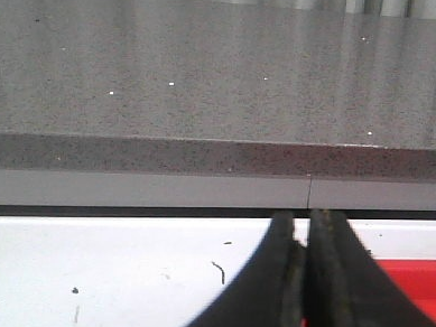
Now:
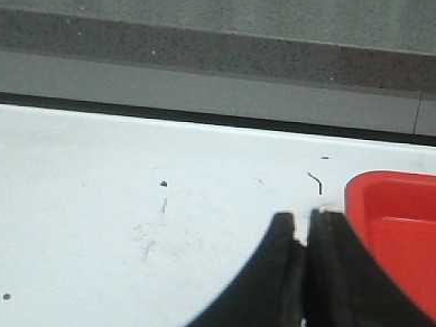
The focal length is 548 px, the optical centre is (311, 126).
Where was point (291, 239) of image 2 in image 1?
on the gripper
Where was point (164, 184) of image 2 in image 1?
[75, 291]
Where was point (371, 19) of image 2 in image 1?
[264, 106]
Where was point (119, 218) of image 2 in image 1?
out of view
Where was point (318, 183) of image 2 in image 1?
[221, 271]
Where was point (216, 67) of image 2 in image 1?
[121, 167]
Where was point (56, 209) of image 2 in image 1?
out of view
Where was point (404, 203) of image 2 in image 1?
hidden
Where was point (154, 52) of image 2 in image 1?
[59, 158]
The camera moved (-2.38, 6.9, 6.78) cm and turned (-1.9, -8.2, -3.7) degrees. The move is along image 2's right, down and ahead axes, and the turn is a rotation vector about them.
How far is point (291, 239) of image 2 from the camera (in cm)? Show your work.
In image 1: it moves with the camera, so can't triangulate
Estimated depth ≈ 11.1 cm
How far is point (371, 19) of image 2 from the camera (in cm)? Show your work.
In image 1: (264, 106)
Lens distortion: small
With the camera's turn undone = (264, 106) rotated by (1.9, 8.2, 3.7) degrees = (344, 87)
Disparity in y = 87 - 19 = 68 px
Pixels from centre = 87 - 126 = -39 px
Depth = (focal length * move down - pixels from centre * move ahead) / disparity = (548 * 6.9 - (-39) * 6.78) / 68 = (3781.2 - (-264.42)) / 68 = 4045.62 / 68 = 59.5 cm
